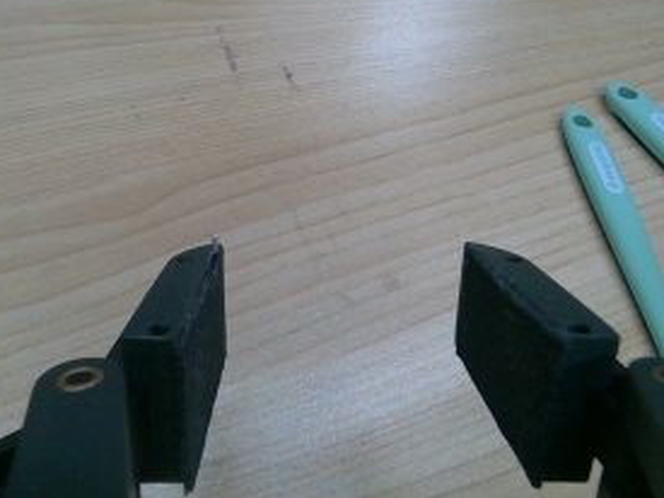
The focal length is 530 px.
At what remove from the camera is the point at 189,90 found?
207 millimetres

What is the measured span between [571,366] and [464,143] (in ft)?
0.487

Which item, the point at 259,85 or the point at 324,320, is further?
the point at 259,85

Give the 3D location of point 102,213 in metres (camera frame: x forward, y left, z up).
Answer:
(0.172, 0.078, 0.012)

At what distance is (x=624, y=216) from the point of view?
18.9cm

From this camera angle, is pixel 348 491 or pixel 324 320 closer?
pixel 348 491

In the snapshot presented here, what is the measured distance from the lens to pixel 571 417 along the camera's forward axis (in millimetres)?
75

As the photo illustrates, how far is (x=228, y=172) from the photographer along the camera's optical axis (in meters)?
0.187

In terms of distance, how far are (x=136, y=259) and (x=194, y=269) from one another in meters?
0.084

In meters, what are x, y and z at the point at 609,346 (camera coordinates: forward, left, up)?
(0.072, -0.037, -0.013)

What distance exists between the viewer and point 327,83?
218mm

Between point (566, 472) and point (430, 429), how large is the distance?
7.2 centimetres

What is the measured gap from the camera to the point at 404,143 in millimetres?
205

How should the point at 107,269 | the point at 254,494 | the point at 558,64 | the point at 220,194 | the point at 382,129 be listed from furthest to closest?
the point at 558,64 → the point at 382,129 → the point at 220,194 → the point at 107,269 → the point at 254,494

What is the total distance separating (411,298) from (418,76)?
0.107m

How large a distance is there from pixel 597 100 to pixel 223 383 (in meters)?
0.195

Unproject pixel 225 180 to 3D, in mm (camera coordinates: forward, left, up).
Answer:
(185, 38, 25)

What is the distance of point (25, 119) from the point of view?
0.190m

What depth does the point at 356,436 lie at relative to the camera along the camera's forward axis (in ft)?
0.471

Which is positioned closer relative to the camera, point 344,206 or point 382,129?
point 344,206

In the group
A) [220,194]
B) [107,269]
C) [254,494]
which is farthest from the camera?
[220,194]

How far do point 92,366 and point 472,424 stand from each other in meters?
0.114

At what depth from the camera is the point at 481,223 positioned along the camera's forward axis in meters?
0.188
